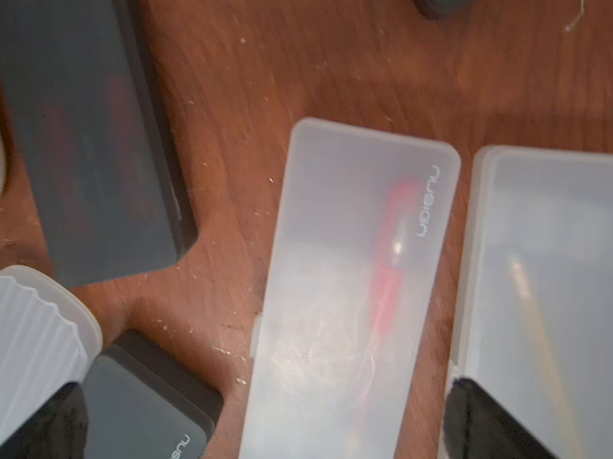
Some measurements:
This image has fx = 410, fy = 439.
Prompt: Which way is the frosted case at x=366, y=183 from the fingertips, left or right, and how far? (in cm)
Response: It comes to 4.0 cm right.

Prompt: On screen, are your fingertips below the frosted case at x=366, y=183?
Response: Yes.

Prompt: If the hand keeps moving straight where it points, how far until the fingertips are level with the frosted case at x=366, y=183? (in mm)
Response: 93 mm more.

